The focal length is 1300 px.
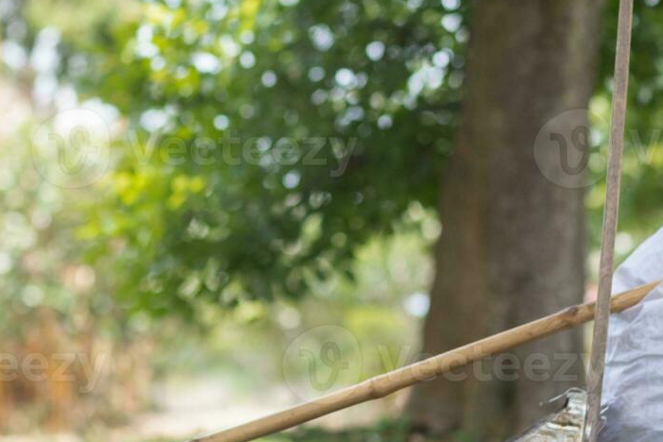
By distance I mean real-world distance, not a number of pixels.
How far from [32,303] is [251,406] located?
1606cm

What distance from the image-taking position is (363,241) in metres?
7.80

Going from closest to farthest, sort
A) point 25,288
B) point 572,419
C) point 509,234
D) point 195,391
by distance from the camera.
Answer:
point 572,419, point 509,234, point 25,288, point 195,391

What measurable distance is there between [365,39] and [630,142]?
2.12 m

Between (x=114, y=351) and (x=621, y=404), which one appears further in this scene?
(x=114, y=351)

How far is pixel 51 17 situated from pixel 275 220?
407 inches

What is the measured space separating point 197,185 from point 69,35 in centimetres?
993

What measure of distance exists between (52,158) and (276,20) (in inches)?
340

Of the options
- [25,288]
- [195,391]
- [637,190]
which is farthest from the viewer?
[195,391]

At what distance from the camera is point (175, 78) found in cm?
750

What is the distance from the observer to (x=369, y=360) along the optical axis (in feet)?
71.0

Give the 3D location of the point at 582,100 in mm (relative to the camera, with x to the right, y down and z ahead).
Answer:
(1331, -639, 6818)

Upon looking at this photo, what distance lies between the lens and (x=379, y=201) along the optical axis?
774cm

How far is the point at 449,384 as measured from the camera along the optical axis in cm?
731

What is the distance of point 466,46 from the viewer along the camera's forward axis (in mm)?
7479

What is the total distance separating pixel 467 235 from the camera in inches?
284

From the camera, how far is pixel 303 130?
709 cm

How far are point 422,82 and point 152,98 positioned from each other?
1.60 meters

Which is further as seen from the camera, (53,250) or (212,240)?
(53,250)

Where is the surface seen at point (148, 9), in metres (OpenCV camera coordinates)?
(-1.08, -1.25, 7.69)

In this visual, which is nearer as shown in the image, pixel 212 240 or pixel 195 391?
pixel 212 240

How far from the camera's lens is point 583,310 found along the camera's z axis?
3.27 metres

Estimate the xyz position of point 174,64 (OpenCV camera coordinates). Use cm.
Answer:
(-91, -91, 753)
